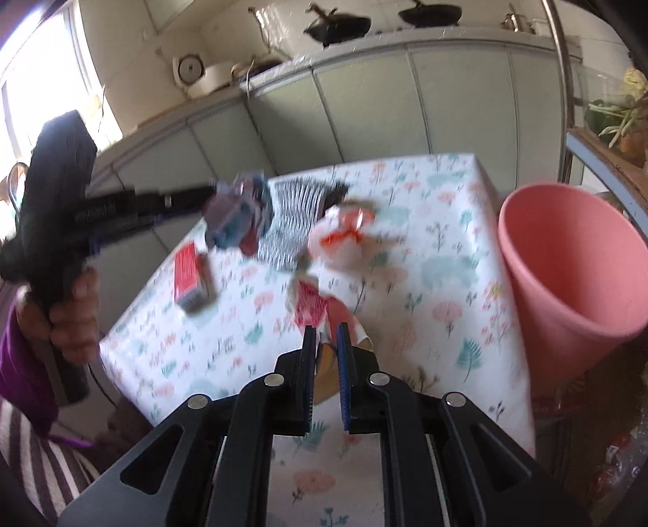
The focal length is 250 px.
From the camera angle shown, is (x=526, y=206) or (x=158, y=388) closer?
(x=158, y=388)

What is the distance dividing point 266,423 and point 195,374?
0.609ft

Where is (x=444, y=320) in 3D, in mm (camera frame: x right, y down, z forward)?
(88, 39, 168)

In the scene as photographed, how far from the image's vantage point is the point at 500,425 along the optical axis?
0.093 m

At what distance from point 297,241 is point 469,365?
8.98 inches

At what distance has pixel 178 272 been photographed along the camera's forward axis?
311mm

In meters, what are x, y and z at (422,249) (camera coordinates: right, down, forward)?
(0.094, -0.017, 0.229)

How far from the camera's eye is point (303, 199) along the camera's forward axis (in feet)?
0.988

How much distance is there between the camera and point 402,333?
0.572 feet

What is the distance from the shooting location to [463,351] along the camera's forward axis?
0.144 metres

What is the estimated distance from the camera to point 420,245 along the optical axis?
234 millimetres

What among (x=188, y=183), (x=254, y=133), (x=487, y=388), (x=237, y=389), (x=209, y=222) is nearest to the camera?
(x=487, y=388)

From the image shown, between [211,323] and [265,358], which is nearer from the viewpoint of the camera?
[265,358]

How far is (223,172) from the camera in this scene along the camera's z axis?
0.919 m

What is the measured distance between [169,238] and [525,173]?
1410mm

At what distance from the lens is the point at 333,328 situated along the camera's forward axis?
12.9 cm

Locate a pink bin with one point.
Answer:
(567, 260)

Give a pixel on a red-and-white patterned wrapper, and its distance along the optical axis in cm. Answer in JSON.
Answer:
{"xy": [312, 306], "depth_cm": 14.4}

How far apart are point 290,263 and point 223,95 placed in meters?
1.007

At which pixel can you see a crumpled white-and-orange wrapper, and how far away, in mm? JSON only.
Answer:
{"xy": [342, 239], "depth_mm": 229}
